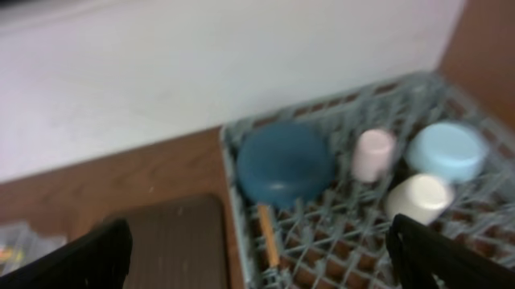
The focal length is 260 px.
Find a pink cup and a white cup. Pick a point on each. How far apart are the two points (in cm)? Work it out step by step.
Pink cup: at (376, 141), depth ≈ 46.9 cm
White cup: at (421, 197), depth ≈ 37.7 cm
Gap across the image ≈ 8.6 cm
Depth gap = 46.9 - 37.7 = 9.2 cm
Straight-line distance = √(gap across the image² + depth gap²) = √(8.6² + 9.2²) = 12.6 cm
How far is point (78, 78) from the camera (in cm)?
53.8
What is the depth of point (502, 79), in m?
0.523
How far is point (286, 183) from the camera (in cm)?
46.2
